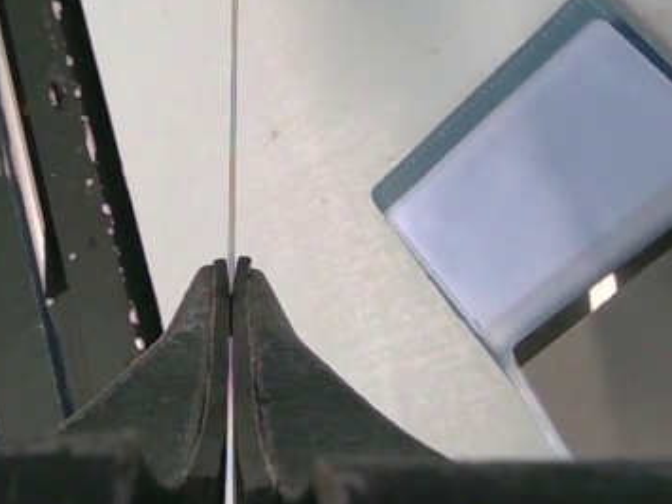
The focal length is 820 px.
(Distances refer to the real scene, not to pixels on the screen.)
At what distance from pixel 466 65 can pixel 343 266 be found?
0.291 feet

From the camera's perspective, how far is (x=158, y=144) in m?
0.37

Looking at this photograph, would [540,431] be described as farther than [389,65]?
No

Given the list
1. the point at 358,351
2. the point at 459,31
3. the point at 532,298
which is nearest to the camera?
the point at 532,298

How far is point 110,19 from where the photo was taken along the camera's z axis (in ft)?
1.26

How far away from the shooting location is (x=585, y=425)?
25.4cm

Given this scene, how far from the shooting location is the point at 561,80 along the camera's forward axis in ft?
0.87

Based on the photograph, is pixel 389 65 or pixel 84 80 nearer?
pixel 389 65

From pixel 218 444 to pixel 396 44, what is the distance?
9.98 inches

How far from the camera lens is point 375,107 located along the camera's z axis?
31.2 cm

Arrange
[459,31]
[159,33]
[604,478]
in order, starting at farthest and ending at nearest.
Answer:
[159,33] → [459,31] → [604,478]

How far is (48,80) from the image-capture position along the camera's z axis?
0.41 m

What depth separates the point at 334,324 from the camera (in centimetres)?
32.5

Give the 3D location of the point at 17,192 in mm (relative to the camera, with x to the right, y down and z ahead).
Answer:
(-170, -31, 418)

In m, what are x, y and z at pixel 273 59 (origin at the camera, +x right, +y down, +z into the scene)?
(-0.027, -0.080, 0.336)

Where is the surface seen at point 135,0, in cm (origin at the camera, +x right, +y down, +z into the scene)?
(-9.6, -12.0, 37.5)

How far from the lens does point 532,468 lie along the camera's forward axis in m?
0.04

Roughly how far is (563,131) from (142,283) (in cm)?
20.5

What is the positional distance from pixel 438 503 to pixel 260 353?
68 millimetres

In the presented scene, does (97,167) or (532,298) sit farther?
(97,167)

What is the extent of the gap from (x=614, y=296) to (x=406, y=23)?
124mm

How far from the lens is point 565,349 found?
261mm

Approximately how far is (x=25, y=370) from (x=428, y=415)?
0.729ft
